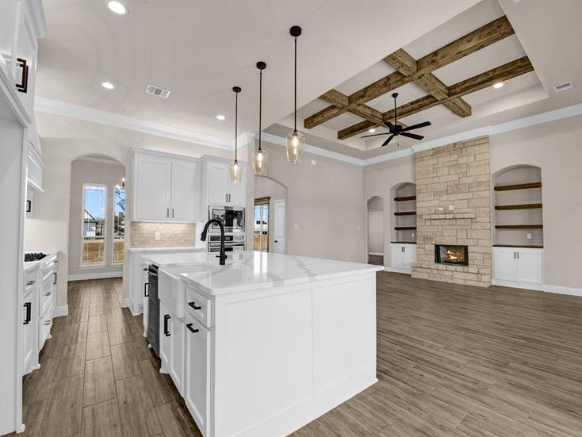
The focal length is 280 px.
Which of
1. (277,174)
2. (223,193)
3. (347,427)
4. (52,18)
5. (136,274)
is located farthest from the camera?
(277,174)

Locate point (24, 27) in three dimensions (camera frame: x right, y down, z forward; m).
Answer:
(-1.66, -1.19, 1.76)

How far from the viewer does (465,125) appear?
620 cm

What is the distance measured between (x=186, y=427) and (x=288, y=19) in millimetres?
3359

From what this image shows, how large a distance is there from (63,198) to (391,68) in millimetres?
5279

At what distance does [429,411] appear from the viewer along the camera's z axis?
6.23 ft

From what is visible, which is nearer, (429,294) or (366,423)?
(366,423)

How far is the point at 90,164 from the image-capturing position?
23.6ft

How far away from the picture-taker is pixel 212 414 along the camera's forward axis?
1.44 metres

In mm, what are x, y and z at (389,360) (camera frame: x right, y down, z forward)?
(914, 1315, 2616)

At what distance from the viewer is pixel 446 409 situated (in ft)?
6.28

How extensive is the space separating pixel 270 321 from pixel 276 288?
0.62 feet

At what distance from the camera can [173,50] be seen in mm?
3127

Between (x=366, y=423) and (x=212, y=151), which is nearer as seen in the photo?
(x=366, y=423)

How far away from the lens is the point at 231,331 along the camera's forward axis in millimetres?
1469

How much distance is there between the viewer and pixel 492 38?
3433mm

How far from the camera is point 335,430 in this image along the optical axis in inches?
67.4

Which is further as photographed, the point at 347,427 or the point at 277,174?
the point at 277,174

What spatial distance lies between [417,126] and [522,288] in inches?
161

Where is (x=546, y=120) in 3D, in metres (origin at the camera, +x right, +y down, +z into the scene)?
(4.96, -1.89, 5.51)

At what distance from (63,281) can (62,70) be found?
9.49 ft

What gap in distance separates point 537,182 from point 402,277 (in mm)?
3468

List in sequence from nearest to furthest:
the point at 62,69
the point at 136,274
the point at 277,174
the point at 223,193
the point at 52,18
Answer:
the point at 52,18 < the point at 62,69 < the point at 136,274 < the point at 223,193 < the point at 277,174
